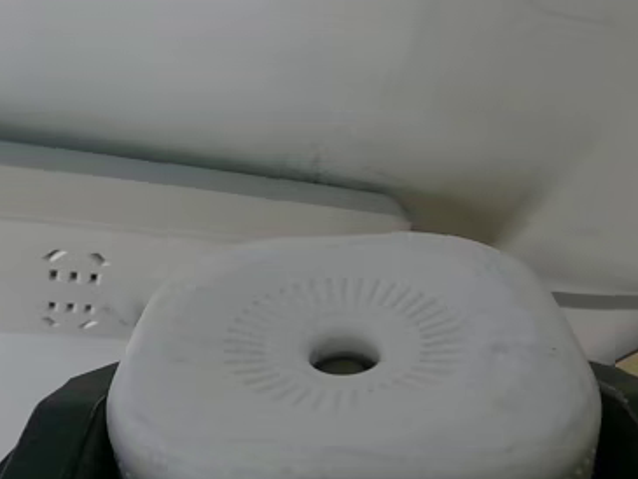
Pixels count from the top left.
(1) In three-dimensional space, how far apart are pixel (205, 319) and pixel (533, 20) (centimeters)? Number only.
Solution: 10.2
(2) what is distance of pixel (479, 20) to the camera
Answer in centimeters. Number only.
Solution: 14.7
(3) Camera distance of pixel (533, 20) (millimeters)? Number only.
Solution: 148
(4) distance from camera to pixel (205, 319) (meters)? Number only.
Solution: 0.086
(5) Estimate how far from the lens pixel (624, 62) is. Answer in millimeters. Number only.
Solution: 160
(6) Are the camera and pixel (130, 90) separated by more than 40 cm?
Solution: No.
